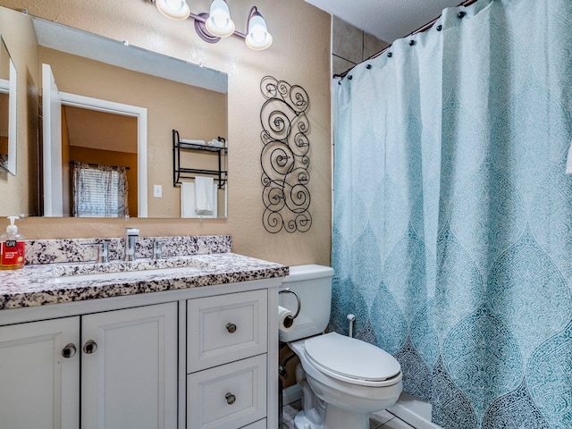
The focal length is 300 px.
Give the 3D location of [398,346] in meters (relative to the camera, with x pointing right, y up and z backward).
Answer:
(0.57, -0.67, -1.52)

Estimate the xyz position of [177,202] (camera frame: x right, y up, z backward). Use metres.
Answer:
(-0.52, 0.06, -1.43)

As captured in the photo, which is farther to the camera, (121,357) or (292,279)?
(292,279)

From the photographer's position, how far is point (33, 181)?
115 cm

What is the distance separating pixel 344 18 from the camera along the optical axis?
1975 millimetres

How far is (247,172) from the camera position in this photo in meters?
1.63

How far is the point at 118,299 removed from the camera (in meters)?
0.84

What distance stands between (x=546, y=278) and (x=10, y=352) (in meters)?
1.58

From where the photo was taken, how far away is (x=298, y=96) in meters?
1.83

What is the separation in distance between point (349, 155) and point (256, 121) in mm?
607

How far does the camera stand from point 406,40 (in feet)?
4.93

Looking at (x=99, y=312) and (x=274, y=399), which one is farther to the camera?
(x=274, y=399)

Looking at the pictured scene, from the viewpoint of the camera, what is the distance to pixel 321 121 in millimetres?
1939

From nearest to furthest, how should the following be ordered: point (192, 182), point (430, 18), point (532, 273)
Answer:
1. point (532, 273)
2. point (192, 182)
3. point (430, 18)

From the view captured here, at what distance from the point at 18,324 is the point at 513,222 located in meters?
1.55

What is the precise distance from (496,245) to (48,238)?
1721 millimetres

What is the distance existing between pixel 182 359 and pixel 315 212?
3.90 ft

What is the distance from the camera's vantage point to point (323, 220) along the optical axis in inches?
76.7

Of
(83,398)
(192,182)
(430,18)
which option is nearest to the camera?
(83,398)

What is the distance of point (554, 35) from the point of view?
39.2 inches

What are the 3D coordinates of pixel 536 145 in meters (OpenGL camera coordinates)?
(0.88, 0.24, -1.05)

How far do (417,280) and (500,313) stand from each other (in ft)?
1.25

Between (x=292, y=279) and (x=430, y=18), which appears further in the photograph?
(x=430, y=18)
